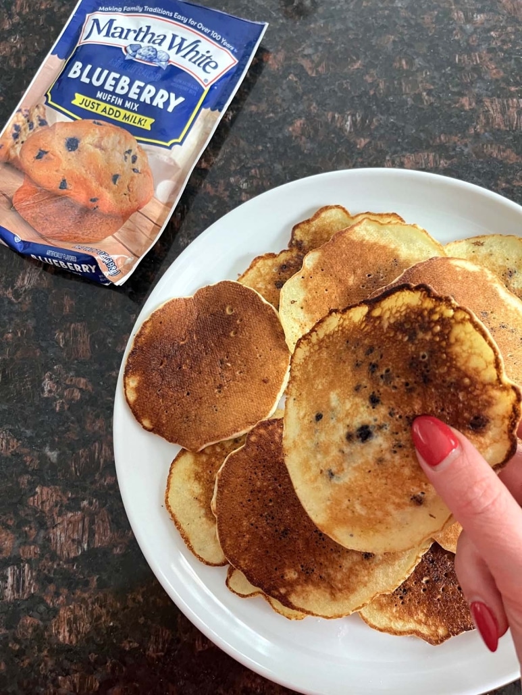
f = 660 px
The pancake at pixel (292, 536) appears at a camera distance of thirteen inches.
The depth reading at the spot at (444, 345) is eleven inches.
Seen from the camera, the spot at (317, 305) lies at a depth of fourteen inches.
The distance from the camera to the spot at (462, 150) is sixteen inches.
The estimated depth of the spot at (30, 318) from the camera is sixteen inches.
